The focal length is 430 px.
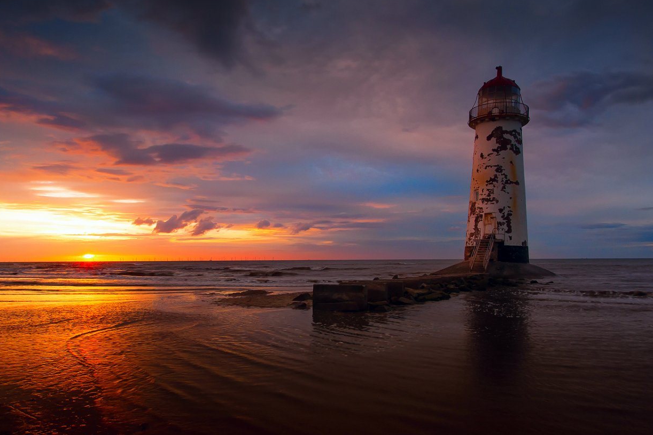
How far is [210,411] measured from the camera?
12.9 ft

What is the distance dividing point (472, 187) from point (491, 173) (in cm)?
155

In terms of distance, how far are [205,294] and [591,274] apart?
35765 millimetres

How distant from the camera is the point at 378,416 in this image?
385cm

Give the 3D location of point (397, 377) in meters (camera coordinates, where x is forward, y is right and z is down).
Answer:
(5.16, 0.87, 1.99)

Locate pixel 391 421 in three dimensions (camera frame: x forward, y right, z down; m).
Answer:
(3.72, 0.59, 1.85)

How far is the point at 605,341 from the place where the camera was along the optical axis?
7468mm

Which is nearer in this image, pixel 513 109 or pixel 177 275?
pixel 513 109

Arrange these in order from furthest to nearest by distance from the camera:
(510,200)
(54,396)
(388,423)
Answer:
(510,200), (54,396), (388,423)

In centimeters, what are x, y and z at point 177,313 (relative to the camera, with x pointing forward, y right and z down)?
(1163, -414, 271)

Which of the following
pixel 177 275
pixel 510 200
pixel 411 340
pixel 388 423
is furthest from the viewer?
pixel 177 275

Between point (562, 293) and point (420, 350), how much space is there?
1518cm

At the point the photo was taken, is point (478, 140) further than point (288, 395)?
Yes

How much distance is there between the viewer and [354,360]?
6.01 meters

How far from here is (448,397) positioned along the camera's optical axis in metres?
4.38

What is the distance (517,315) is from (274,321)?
249 inches

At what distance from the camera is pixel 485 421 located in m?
3.73

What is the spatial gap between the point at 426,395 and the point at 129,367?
3944mm

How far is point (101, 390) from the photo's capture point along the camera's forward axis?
4611 millimetres

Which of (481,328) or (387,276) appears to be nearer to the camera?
(481,328)

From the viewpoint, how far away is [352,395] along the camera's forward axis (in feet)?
14.6

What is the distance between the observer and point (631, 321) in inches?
399

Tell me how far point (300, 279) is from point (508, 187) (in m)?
16.4
